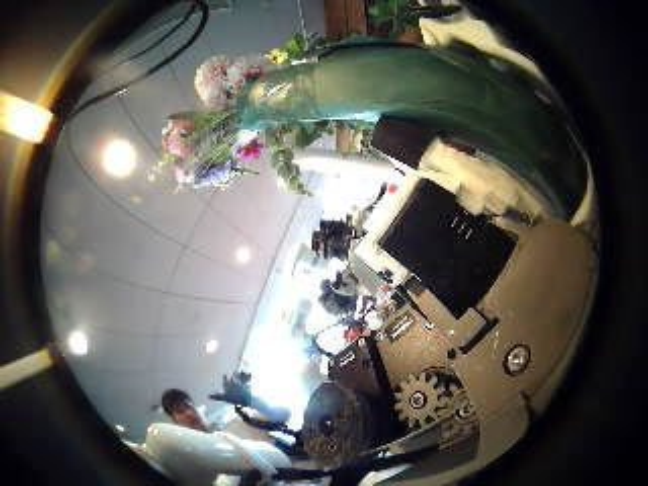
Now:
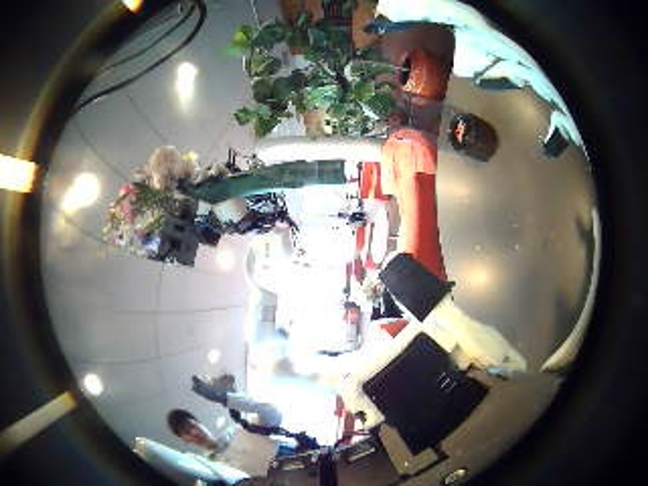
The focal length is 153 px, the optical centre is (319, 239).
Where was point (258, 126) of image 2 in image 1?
[300, 136]
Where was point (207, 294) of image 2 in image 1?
[220, 285]
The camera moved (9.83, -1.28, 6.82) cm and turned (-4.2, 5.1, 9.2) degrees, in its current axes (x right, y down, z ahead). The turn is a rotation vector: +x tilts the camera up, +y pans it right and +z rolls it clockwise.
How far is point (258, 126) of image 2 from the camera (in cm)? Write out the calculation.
Same point in image 1: (300, 136)
Lens distortion: too large to triangulate
Depth by eye ≈ 117.9 cm
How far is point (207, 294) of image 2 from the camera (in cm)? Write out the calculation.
Same point in image 1: (220, 285)
Lens distortion: too large to triangulate
Depth by eye ≈ 183.2 cm
